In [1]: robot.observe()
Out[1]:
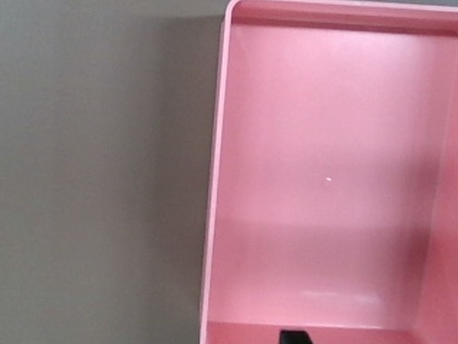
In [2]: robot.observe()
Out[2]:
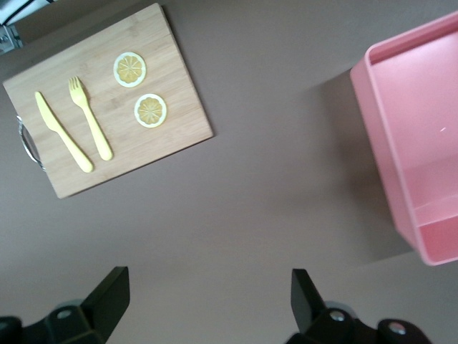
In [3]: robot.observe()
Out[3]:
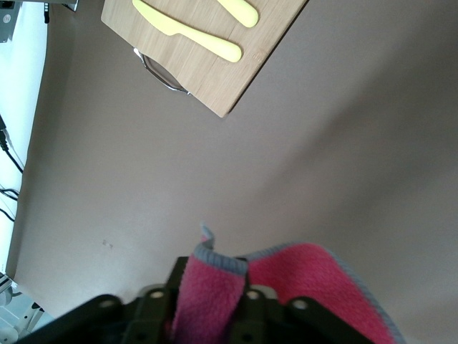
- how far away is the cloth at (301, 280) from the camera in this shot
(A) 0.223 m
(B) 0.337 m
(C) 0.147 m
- C
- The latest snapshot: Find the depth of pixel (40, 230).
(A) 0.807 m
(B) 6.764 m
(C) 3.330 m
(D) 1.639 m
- A
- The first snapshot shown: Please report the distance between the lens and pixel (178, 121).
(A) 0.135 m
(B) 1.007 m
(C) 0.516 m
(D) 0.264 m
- C
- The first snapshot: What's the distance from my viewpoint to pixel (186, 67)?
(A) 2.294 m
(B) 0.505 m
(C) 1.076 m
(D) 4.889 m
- B
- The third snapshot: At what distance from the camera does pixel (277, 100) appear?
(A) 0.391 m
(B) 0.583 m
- A
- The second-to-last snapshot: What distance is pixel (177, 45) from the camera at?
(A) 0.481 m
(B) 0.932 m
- A
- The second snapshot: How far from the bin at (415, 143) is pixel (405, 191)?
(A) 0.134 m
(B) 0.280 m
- A
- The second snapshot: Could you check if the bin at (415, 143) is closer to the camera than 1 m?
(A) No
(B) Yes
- B
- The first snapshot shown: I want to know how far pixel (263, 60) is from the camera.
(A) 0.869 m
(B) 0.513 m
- B
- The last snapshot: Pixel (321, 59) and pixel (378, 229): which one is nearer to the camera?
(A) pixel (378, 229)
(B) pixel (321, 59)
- B
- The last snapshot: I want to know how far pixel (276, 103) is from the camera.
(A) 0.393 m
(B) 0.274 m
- A
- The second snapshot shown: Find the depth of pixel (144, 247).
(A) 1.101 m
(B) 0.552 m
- B
